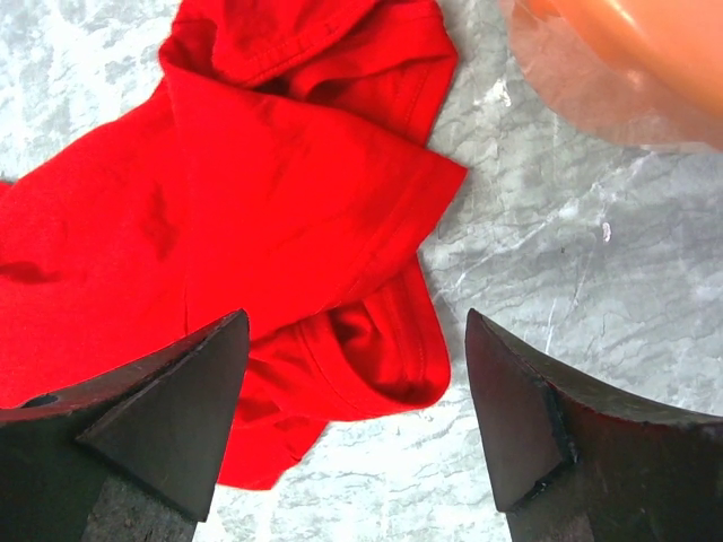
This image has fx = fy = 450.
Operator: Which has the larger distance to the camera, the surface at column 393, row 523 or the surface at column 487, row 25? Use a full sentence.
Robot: Of the two, the surface at column 393, row 523 and the surface at column 487, row 25, the farther is the surface at column 393, row 523.
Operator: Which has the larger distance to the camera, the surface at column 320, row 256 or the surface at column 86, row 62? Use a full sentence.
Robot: Of the two, the surface at column 320, row 256 and the surface at column 86, row 62, the farther is the surface at column 86, row 62.
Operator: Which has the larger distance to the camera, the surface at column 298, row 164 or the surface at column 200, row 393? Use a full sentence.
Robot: Of the two, the surface at column 298, row 164 and the surface at column 200, row 393, the farther is the surface at column 298, row 164.
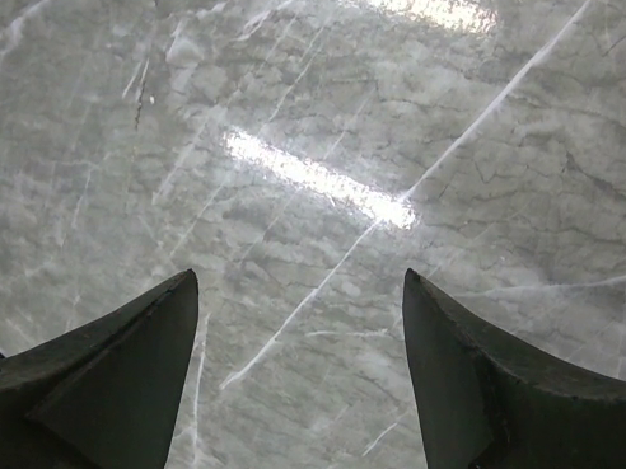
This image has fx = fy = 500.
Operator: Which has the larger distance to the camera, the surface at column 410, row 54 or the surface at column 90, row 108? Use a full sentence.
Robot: Of the two, the surface at column 410, row 54 and the surface at column 90, row 108, the farther is the surface at column 90, row 108.
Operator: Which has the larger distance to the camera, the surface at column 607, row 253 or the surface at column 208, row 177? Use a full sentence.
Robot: Of the two, the surface at column 607, row 253 and the surface at column 208, row 177, the farther is the surface at column 208, row 177.
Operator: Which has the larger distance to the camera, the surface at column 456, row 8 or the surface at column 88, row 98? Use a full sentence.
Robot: Of the two, the surface at column 456, row 8 and the surface at column 88, row 98, the farther is the surface at column 88, row 98.
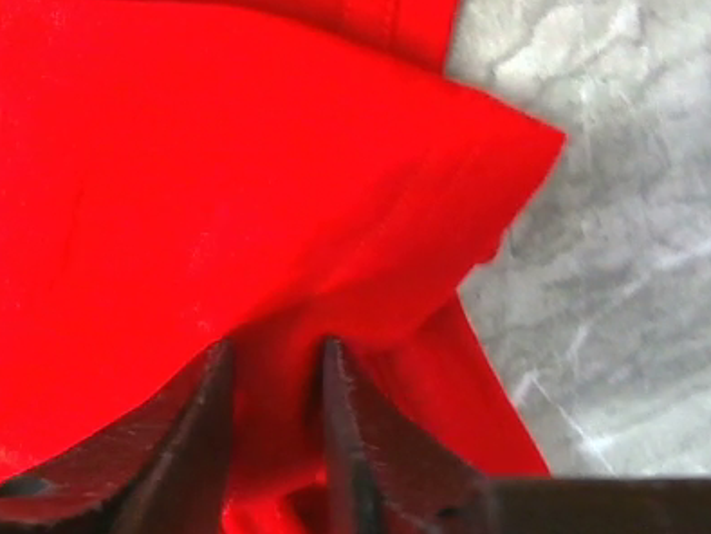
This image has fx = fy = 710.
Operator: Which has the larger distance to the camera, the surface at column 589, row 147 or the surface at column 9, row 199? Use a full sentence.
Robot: Of the two, the surface at column 589, row 147 and the surface at column 9, row 199, the farther is the surface at column 589, row 147.
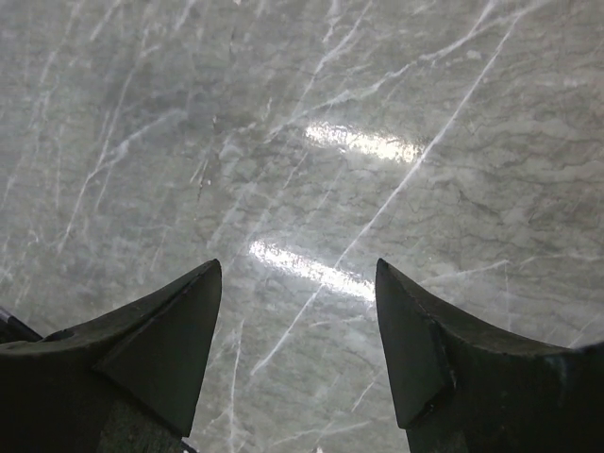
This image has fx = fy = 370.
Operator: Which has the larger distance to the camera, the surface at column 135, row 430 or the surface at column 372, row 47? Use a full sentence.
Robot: Of the two, the surface at column 135, row 430 and the surface at column 372, row 47, the farther is the surface at column 372, row 47.
